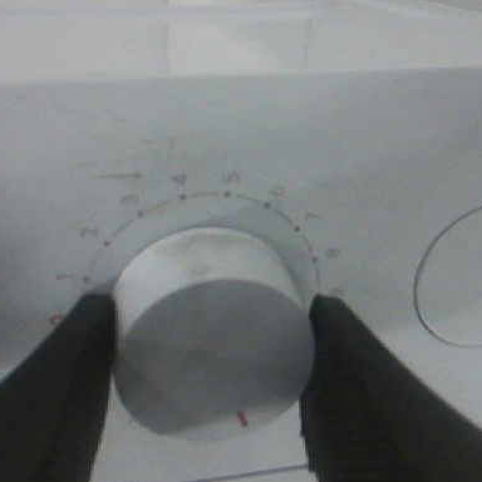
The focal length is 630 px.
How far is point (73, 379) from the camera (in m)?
0.089
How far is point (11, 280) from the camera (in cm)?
11.5
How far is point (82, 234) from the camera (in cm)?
11.3
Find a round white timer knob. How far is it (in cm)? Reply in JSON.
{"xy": [214, 363], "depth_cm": 10.8}
